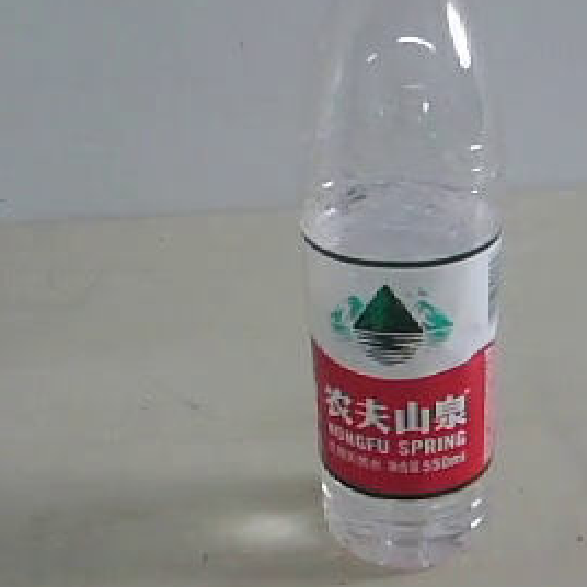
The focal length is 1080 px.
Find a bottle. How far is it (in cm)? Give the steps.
Pixel: (399, 211)
Edges: (307, 261), (498, 261)
Apparent size = 498 − 307 = 191 px
Actual size ≈ 6.0 cm
Depth = focal length × actual size ÷ apparent size = 1080 × 6.0 ÷ 191 = 33.9 cm
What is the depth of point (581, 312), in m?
0.542
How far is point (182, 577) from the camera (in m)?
0.394
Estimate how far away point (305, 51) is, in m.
0.613
